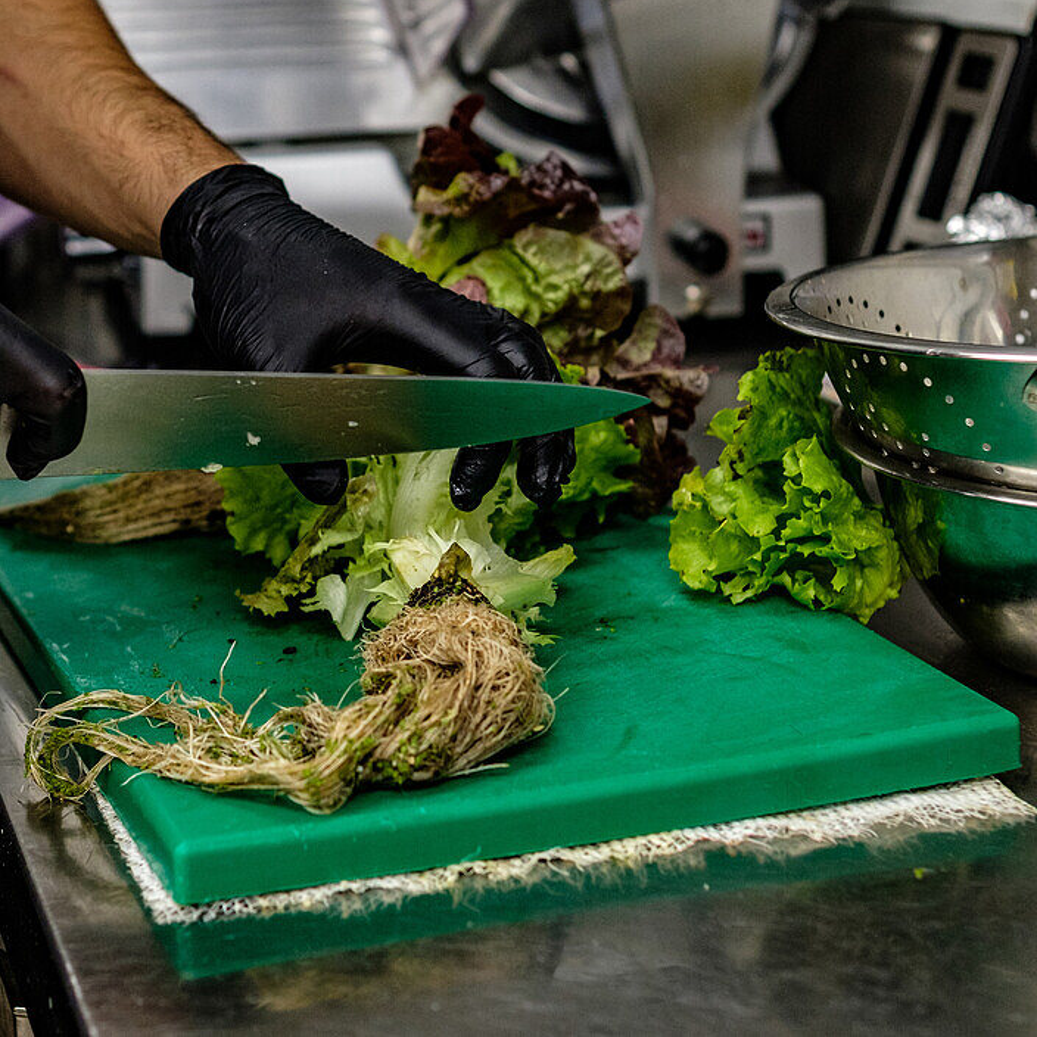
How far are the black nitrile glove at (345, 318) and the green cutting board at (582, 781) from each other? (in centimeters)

21.9 cm

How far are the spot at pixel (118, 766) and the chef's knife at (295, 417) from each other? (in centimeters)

15.1 cm

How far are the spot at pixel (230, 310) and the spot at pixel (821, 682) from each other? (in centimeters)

28.1 cm

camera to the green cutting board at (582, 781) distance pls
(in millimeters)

946 mm

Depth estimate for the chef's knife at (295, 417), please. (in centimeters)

103.4 cm

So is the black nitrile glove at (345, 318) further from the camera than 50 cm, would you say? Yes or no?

yes

